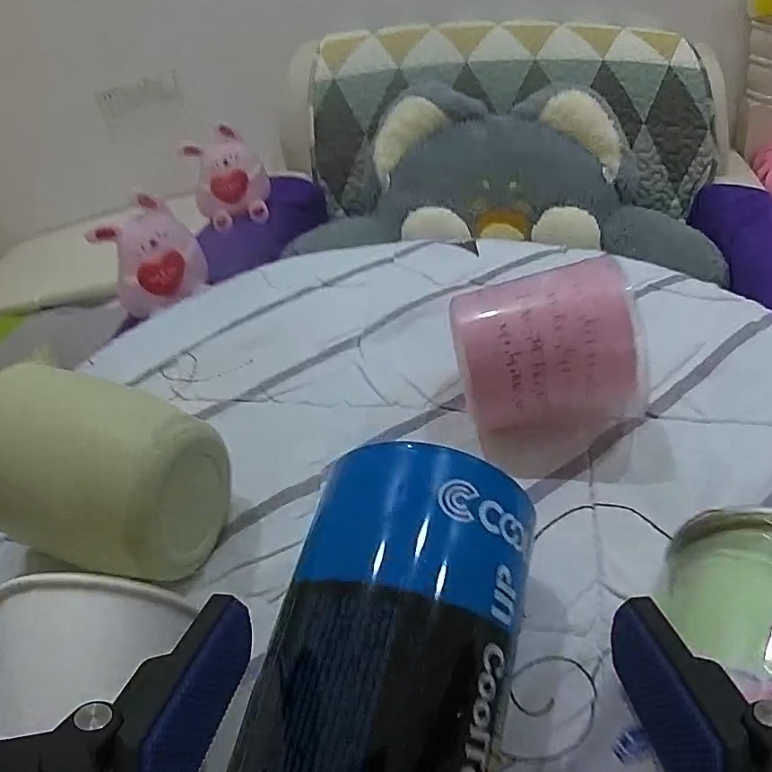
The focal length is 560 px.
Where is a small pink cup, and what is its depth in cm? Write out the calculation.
Location: (545, 345)
Opposite edges: (460, 369), (637, 330)
Size in the image = sqrt((637 - 460)^2 + (369 - 330)^2) = 181 px
True size: about 6.5 cm
Distance from the camera = focal length * true size / size in the image = 560 * 6.5 / 181 = 20.1 cm
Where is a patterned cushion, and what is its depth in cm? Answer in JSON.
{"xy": [650, 78], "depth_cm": 65.9}
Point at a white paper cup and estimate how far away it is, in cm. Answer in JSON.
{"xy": [72, 637], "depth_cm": 11.3}
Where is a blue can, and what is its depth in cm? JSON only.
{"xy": [371, 730], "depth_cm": 10.2}
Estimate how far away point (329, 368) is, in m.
0.262
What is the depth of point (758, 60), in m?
0.662
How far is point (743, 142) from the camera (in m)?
0.780
